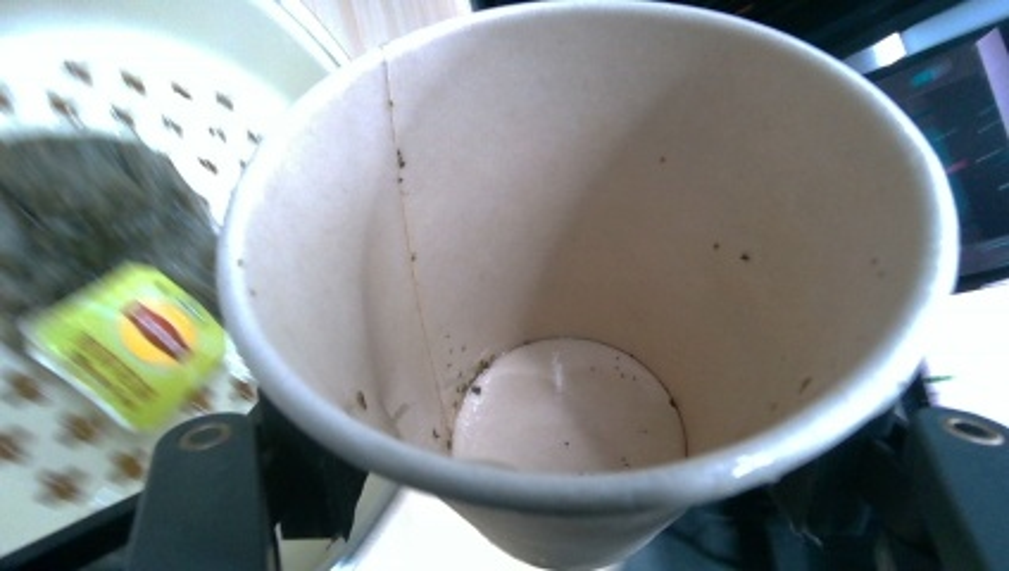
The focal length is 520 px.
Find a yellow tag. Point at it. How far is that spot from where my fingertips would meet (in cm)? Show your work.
Where the fingertips would meet: pixel (544, 315), depth ≈ 11.2 cm
Yellow tag: pixel (124, 343), depth ≈ 10.5 cm
Forward = object depth - fingertip depth = 10.5 - 11.2 = -0.7 cm
Right of the fingertips ≈ -8.7 cm
Down from the fingertips ≈ 0.6 cm
Distance = sqrt(forward^2 + right^2 + down^2) = sqrt((-0.7)^2 + (-8.7)^2 + 0.6^2) = 8.7 cm
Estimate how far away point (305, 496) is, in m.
0.071
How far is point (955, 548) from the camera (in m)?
0.052
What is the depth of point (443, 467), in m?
0.046
